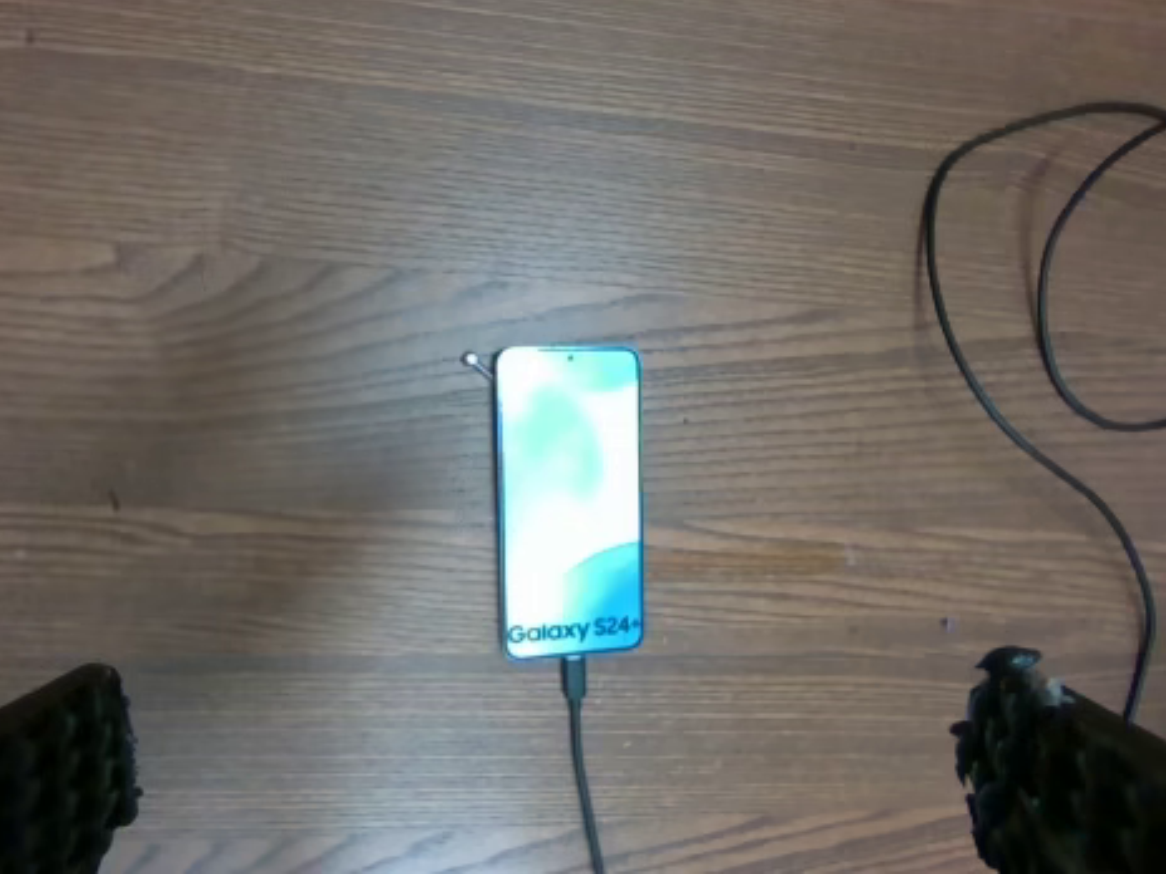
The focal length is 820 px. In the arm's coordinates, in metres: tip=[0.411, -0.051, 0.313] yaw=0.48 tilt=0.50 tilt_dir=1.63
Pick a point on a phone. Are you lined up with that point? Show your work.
Phone: at (564, 385)
Spot straight below the gripper: (382, 490)
Error right in the image ≈ 0.089 m
Error up in the image ≈ 0.053 m
Image right, in the arm's axes = (cos(yaw), sin(yaw)) = (cos(0.48), sin(0.48)) = (0.887, 0.462)
Image up, in the arm's axes = (-sin(yaw), cos(yaw)) = (-0.462, 0.887)
Move = error right × image right + error up × image up = 0.089 × (0.887, 0.462) + 0.053 × (-0.462, 0.887) = (0.054, 0.088) m
New position = tip + move = (0.411, -0.051) + (0.054, 0.088) = (0.465, 0.037) m
Length of the move = √(0.054² + 0.088²) = 0.103 m
Lined up (within 0.02 m)? 0.103 ≥ 0.02, so no
